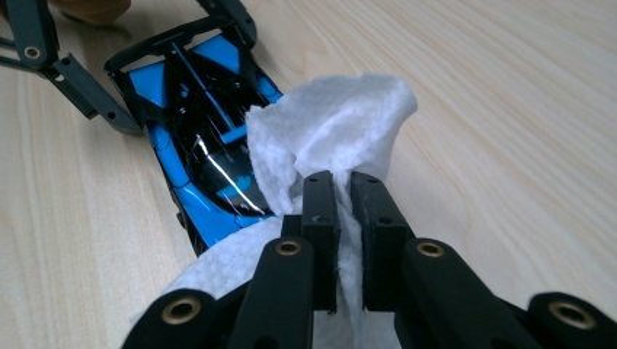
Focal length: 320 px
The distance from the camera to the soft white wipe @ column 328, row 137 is 10.8 centimeters.
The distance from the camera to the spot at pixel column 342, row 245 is 8.4 centimeters.
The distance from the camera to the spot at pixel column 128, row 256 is 13.1 centimeters.
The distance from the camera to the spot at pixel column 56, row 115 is 18.0 centimeters.
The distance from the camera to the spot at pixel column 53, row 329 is 11.7 centimeters.
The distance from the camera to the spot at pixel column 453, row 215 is 13.5 centimeters.
